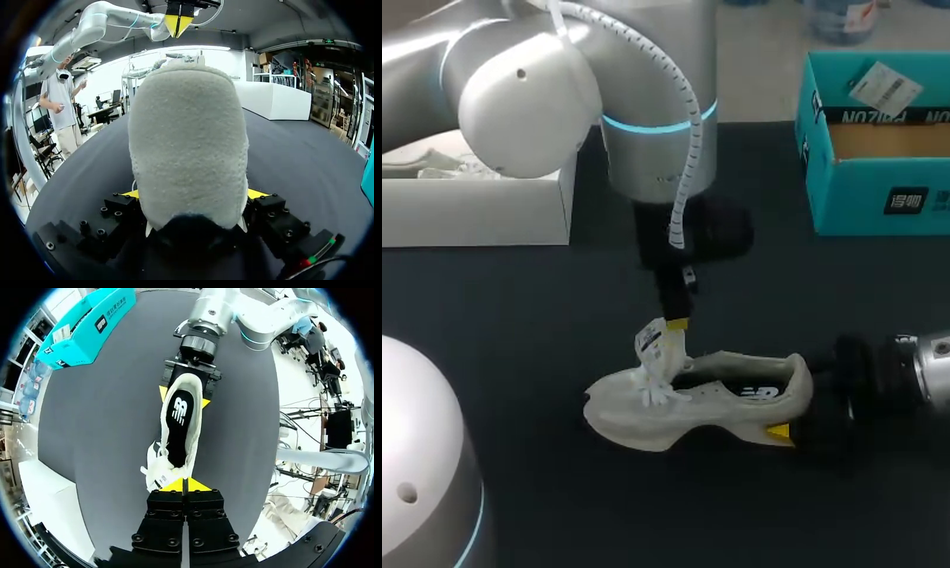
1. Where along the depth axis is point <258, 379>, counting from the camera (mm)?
353 mm.
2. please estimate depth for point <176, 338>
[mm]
320 mm.
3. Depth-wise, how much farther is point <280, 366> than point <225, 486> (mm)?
1009 mm.
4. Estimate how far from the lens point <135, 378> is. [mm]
299 mm.
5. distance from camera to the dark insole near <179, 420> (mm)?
274 mm.
